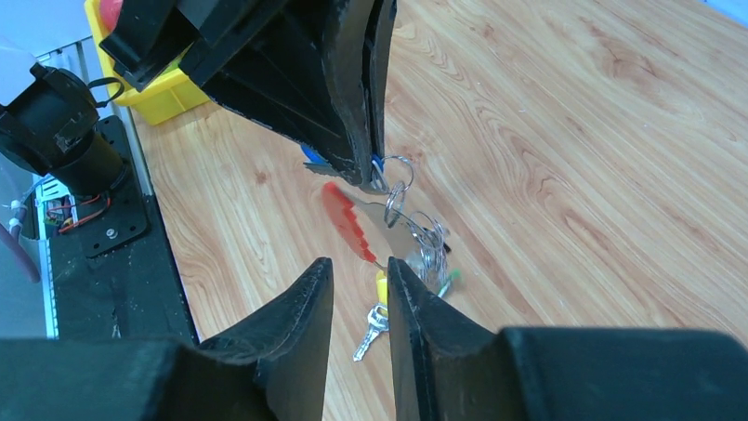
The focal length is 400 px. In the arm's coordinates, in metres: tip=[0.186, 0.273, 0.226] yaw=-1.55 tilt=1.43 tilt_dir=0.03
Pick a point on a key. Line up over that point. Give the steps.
Key: at (377, 320)
Spot straight below the gripper: (381, 376)
Error right in the image ~ -0.001 m
Error up in the image ~ 0.047 m
Image right, in the arm's axes = (cos(yaw), sin(yaw)) = (cos(-1.55), sin(-1.55)) = (0.021, -1.000)
Image up, in the arm's axes = (-sin(yaw), cos(yaw)) = (1.000, 0.021)
Move = error right * image right + error up * image up = -0.001 * (0.021, -1.000) + 0.047 * (1.000, 0.021) = (0.047, 0.002) m
Target = tip + move = (0.186, 0.273) + (0.047, 0.002) = (0.233, 0.275) m
Distance to move = sqrt(0.047**2 + 0.002**2) = 0.047 m
Lined up already (within 0.02 m)? 0.047 >= 0.02, so no
